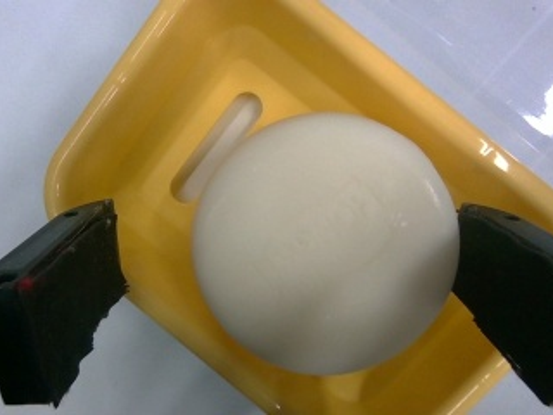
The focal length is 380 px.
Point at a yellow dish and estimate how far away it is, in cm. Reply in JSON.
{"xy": [216, 49], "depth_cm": 11.4}
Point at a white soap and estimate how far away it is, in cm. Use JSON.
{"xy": [325, 237], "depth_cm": 8.4}
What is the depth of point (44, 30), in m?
0.136
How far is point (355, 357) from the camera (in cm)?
8.6
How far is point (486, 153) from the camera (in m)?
0.091
